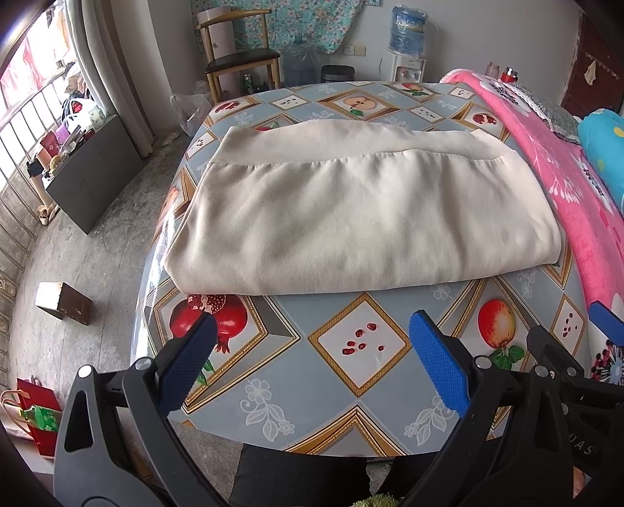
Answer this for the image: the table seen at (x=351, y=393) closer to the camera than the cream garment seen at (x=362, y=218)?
yes
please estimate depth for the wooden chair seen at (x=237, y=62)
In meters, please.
Relative to the camera, the wooden chair seen at (x=237, y=62) sits at a depth of 0.941 meters.
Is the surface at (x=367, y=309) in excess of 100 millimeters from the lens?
yes
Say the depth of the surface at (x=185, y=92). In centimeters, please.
The surface at (x=185, y=92) is at a depth of 119.8 centimeters.
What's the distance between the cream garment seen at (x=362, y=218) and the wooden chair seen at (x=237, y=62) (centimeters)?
The vector from the cream garment seen at (x=362, y=218) to the wooden chair seen at (x=237, y=62) has a length of 127.8 centimeters.
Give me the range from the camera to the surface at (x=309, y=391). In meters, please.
The depth of the surface at (x=309, y=391) is 0.172 meters.
